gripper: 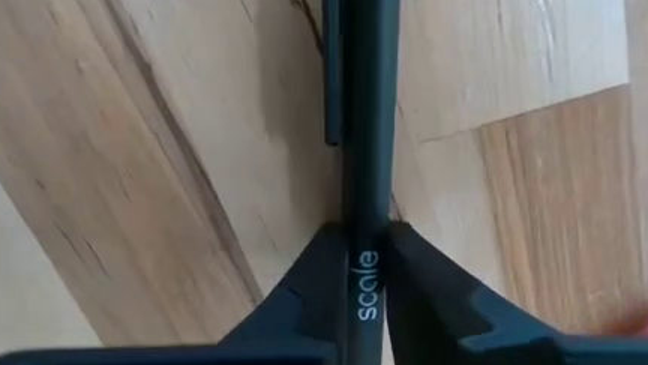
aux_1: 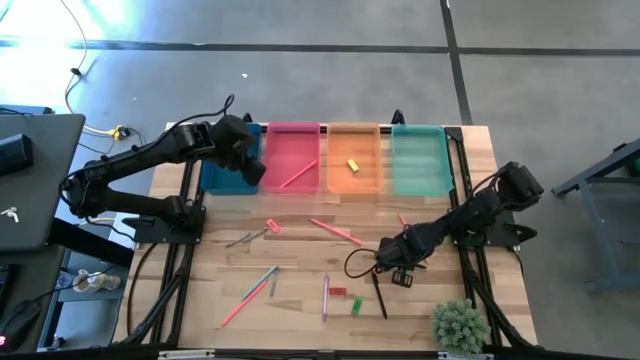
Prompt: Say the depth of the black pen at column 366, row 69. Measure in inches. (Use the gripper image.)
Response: 3.2

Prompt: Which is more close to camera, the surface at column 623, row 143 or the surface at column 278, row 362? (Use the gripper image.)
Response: surface at column 278, row 362

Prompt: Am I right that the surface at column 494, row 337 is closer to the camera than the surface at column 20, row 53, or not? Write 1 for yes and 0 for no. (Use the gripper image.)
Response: 1

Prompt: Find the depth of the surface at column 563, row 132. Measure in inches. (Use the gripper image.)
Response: 3.7

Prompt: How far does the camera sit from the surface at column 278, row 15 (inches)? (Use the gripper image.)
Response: 3.3

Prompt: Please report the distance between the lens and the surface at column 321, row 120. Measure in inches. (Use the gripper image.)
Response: 3.6

